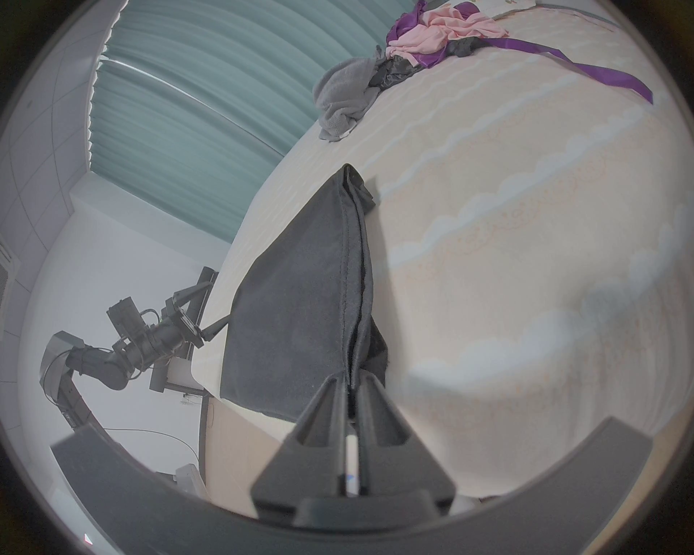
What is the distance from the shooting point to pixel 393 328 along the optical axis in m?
0.103

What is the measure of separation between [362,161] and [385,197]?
10.3 centimetres

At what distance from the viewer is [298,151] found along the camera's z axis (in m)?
0.729

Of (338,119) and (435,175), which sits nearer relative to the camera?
(435,175)

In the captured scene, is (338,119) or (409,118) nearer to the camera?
(409,118)

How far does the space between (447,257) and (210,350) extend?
649 mm

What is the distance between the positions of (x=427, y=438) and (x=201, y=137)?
2250mm

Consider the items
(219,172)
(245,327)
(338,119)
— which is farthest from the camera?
(219,172)

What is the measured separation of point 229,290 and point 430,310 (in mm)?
601

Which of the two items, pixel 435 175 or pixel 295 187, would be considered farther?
pixel 295 187

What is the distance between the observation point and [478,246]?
8.6 centimetres

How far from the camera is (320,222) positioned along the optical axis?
174 millimetres

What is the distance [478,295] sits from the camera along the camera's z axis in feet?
0.254

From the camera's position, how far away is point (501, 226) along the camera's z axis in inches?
3.10

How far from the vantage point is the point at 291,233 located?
0.209m

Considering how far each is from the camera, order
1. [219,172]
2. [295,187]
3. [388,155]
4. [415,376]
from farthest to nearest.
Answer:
1. [219,172]
2. [295,187]
3. [388,155]
4. [415,376]

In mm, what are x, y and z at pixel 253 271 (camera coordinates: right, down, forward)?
(-140, -9, 264)

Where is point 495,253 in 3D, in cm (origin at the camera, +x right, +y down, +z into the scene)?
(7.4, -1.2, 7.7)

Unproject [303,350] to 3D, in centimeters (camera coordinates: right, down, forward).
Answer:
(-3.3, 5.5, 13.5)

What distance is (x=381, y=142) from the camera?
0.679 feet

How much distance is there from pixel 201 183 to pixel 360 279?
8.011ft

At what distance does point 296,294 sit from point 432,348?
0.122 m

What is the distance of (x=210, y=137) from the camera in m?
1.217
